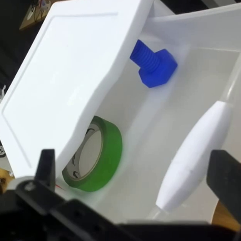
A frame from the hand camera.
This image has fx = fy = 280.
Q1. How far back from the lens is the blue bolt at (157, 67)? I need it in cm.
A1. approx. 34.9cm

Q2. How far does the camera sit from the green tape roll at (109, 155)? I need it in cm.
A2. approx. 35.6cm

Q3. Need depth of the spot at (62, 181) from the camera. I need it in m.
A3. approx. 0.389m

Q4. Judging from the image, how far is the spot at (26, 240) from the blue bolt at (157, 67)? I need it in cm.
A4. approx. 27.6cm

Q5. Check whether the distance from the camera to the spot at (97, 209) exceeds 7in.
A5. yes

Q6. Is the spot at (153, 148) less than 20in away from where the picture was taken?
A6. yes

